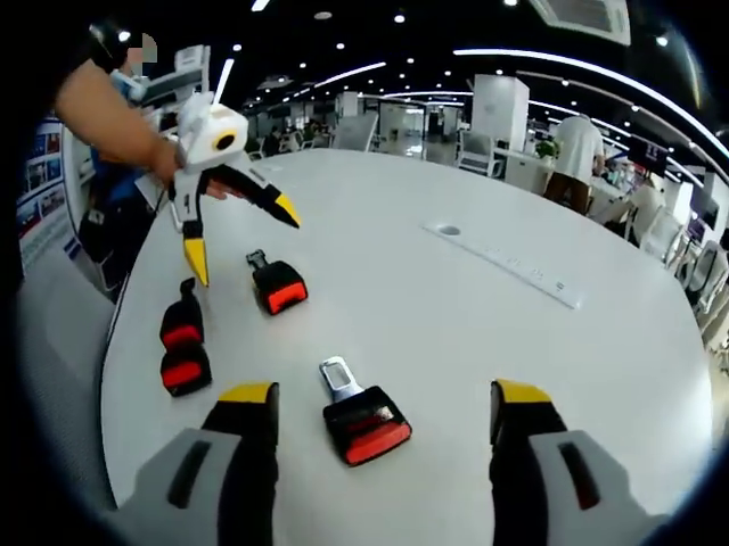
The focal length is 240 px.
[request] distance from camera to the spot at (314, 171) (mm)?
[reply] It's 863 millimetres away.
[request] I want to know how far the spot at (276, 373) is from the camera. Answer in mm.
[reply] Maybe 187 millimetres.
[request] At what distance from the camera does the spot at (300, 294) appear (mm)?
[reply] The spot at (300, 294) sits about 250 millimetres away.
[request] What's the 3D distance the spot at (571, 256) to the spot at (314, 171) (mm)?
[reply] approx 889 millimetres
